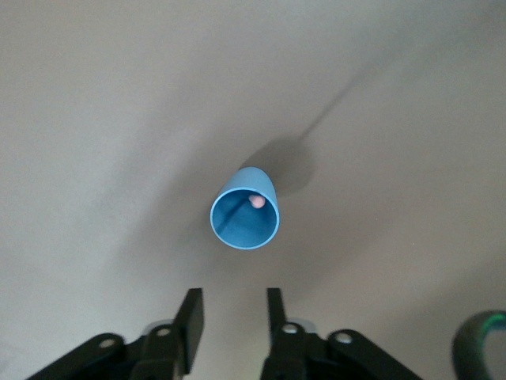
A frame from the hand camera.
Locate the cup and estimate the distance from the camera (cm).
244,210, 40.4 centimetres
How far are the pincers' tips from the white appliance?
can't see any white appliance
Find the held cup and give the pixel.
not in this picture
